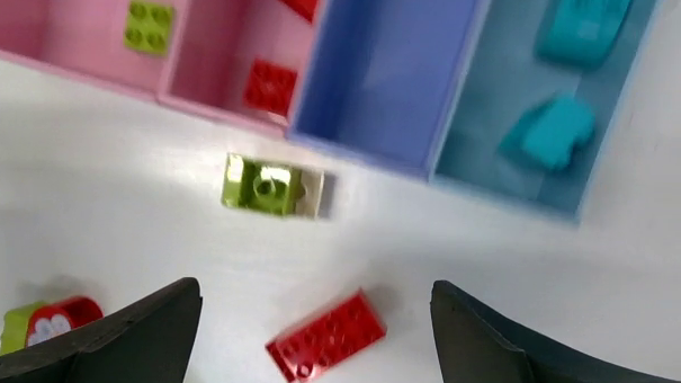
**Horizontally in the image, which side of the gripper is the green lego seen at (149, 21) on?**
Left.

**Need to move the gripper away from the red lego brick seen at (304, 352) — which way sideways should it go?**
Right.

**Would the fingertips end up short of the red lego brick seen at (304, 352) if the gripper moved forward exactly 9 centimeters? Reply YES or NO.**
NO.

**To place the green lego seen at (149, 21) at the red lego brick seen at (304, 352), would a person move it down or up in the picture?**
Down.

